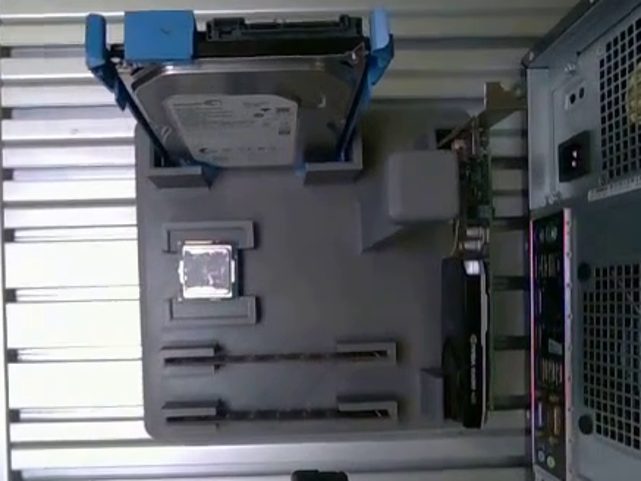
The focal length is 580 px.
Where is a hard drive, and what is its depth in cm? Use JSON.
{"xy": [235, 115], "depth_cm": 27.4}
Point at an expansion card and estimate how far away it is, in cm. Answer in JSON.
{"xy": [465, 351], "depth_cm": 30.3}
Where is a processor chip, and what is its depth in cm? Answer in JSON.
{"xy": [204, 267], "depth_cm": 35.9}
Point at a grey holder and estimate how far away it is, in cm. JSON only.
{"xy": [279, 247], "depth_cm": 37.0}
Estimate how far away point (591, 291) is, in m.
0.30
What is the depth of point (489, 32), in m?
0.38
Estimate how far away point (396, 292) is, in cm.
37.1
